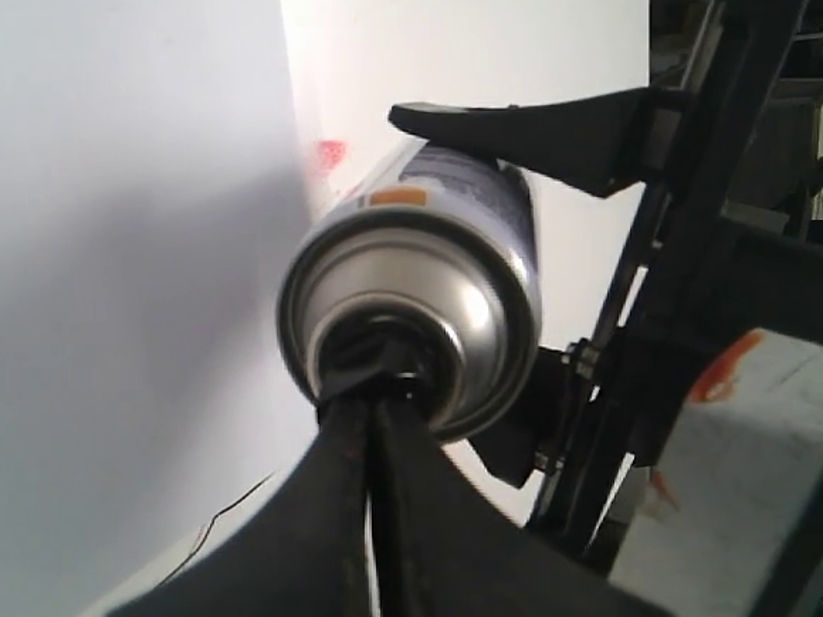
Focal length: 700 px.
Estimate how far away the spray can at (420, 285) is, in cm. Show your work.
Real span ≈ 5.4 cm
Opposite edges: (299, 248), (541, 322)
Span in pixels = √((541 − 299)² + (322 − 248)²) = 253 px
Distance from the camera = focal length × real span ÷ span in pixels = 700 × 5.4 ÷ 253 = 14.9 cm
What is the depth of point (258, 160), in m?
0.248
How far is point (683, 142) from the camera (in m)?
0.183
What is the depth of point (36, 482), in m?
0.194
